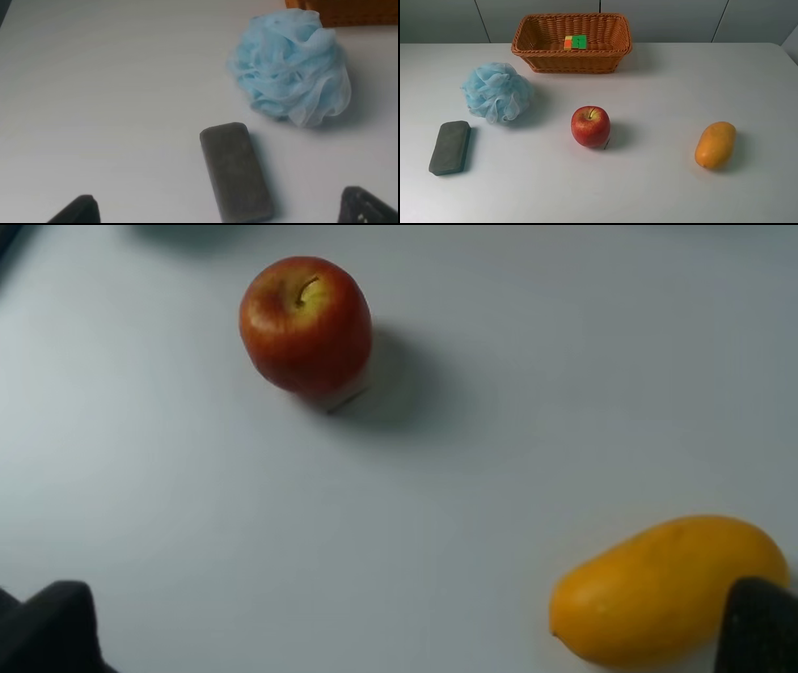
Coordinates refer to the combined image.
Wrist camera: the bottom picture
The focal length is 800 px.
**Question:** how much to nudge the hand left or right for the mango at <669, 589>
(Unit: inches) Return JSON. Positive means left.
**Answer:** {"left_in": -5.3}

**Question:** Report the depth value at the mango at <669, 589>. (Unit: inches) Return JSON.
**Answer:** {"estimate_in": 14.5}

